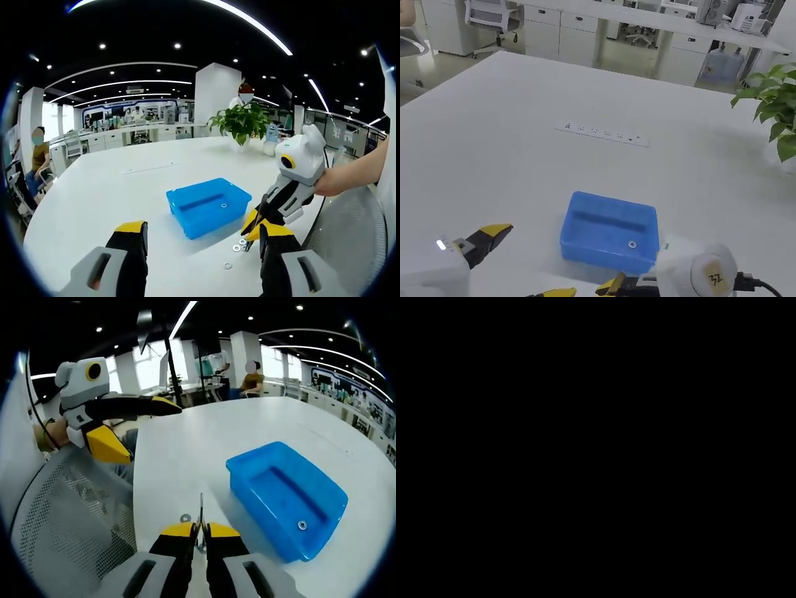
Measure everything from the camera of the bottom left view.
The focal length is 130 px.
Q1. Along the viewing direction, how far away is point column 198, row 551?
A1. I'd say 133 millimetres.

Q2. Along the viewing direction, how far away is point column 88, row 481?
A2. I'd say 153 millimetres.

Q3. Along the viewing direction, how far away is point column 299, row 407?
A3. I'd say 591 millimetres.

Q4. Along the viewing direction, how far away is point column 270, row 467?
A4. I'd say 223 millimetres.

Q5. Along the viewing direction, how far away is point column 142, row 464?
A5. I'd say 297 millimetres.

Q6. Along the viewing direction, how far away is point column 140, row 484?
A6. I'd say 240 millimetres.

